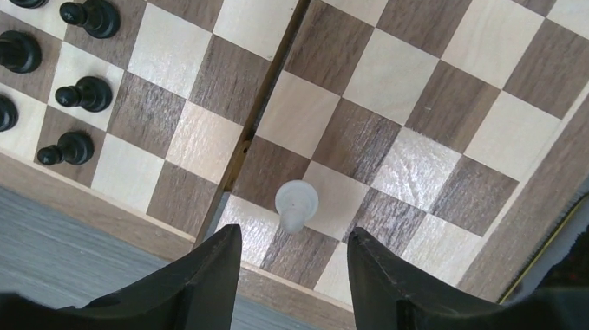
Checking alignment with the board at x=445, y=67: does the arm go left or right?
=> right
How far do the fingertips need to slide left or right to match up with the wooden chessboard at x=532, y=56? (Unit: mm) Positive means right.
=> 98
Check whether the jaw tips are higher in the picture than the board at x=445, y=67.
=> no
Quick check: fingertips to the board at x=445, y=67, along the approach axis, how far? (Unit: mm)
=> 56
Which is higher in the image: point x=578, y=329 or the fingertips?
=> the fingertips
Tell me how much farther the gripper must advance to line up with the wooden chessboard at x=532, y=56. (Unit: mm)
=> 56
